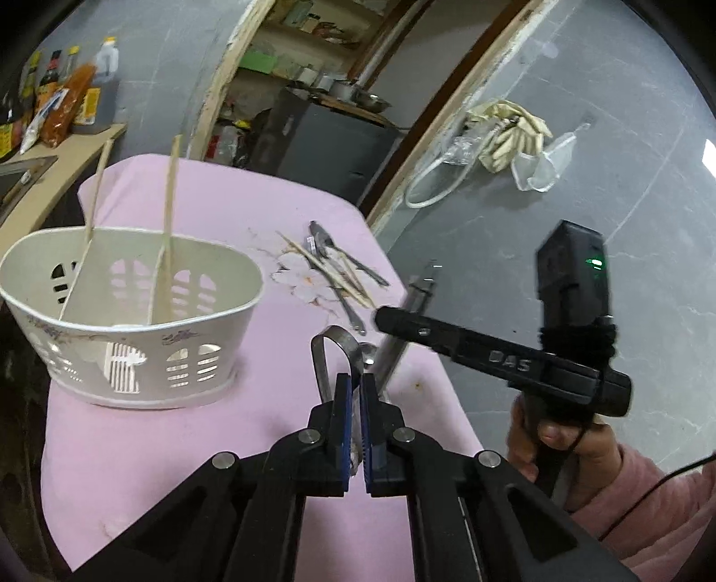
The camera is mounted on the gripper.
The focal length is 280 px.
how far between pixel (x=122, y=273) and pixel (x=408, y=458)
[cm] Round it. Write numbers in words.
twenty centimetres

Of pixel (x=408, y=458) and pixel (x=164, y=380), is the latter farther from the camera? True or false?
true

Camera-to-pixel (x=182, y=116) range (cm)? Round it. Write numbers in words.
forty-seven centimetres

